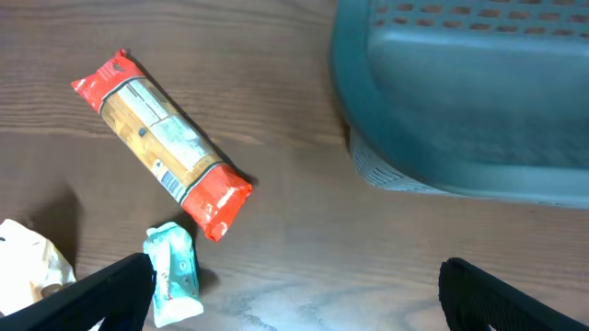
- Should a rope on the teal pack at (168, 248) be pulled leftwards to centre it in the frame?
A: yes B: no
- B
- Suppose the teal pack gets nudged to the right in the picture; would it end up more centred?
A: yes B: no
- A
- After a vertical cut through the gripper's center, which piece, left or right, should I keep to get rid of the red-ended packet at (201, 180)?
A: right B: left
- A
